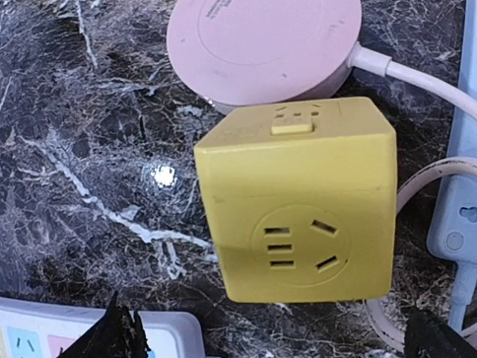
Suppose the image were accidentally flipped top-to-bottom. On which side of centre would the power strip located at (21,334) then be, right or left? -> left
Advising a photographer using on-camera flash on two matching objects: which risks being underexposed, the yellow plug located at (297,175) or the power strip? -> the power strip
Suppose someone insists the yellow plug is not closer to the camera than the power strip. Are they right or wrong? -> wrong
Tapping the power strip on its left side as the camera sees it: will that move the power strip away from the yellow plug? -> no
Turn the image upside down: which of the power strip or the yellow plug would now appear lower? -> the yellow plug
